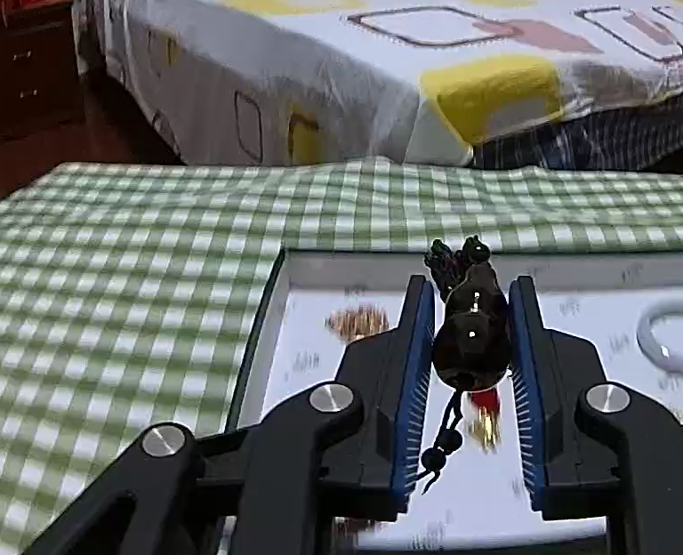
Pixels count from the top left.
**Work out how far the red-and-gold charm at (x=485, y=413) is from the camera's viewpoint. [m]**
0.289

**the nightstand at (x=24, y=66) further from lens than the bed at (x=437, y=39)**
yes

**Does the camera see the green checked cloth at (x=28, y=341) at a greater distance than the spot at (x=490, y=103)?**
no

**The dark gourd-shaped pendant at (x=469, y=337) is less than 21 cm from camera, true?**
yes

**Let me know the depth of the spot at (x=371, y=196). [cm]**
48.8

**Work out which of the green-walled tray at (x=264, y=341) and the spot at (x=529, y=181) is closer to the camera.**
green-walled tray at (x=264, y=341)

